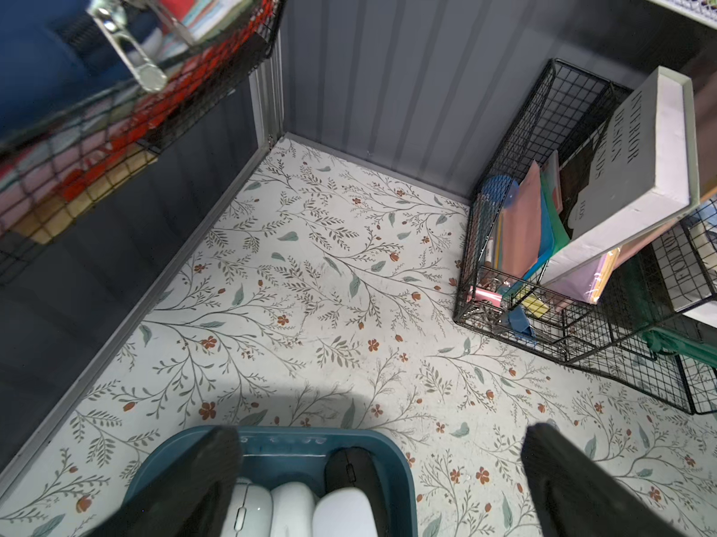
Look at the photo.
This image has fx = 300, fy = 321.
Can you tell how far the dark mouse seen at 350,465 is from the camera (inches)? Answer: 12.5 inches.
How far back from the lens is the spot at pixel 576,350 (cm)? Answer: 46.1 centimeters.
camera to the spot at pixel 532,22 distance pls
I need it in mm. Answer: 407 millimeters.
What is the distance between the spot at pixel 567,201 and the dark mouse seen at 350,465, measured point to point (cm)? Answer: 43.9 centimeters.
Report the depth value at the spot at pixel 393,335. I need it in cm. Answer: 43.2 centimeters.
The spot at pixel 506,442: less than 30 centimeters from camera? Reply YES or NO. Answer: NO.
